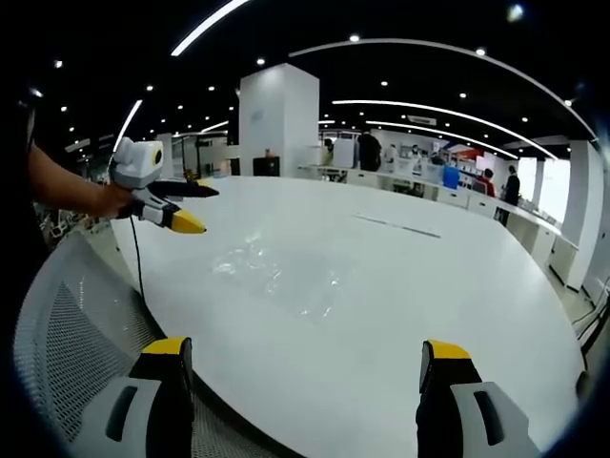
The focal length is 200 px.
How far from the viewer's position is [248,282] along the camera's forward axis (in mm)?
308

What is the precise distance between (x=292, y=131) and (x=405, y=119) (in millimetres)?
4280

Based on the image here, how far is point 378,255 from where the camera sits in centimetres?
39.7

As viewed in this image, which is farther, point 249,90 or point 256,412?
point 249,90

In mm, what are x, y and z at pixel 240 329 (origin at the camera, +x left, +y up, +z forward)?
(79, -103, 222)

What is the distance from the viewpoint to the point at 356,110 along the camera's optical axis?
4.732m

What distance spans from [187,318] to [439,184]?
2.681 metres

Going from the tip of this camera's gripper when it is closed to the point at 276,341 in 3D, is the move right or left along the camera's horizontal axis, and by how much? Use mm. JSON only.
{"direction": "left", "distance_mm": 44}

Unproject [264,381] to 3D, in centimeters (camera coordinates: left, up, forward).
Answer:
(4.0, -13.3, 16.2)

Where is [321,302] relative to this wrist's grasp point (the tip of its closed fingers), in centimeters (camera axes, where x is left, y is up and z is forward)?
(-1.1, -2.5, 14.4)

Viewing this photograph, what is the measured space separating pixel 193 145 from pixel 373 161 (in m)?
5.106

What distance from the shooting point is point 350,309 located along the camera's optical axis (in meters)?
0.259

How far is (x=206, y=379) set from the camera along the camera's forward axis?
6.00 inches

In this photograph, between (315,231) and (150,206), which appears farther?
(315,231)

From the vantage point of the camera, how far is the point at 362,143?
2399 millimetres

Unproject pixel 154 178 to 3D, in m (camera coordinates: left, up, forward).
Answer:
(0.240, 0.105, 0.241)

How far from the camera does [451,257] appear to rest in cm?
38.8

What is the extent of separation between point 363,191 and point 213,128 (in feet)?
19.032

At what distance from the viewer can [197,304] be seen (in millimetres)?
253

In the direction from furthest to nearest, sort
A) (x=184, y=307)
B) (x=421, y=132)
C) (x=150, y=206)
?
(x=421, y=132), (x=184, y=307), (x=150, y=206)

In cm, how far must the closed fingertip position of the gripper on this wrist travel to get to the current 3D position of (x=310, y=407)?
9.1

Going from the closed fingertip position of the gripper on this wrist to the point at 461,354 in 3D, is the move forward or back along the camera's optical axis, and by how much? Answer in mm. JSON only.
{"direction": "back", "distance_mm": 61}

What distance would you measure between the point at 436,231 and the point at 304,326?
1.721ft

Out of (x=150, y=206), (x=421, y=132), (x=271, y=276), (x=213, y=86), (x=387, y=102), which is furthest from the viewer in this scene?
(x=421, y=132)

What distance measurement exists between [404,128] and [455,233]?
20.057 ft

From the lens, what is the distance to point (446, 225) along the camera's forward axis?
0.591 metres

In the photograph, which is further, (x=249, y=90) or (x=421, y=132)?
(x=421, y=132)
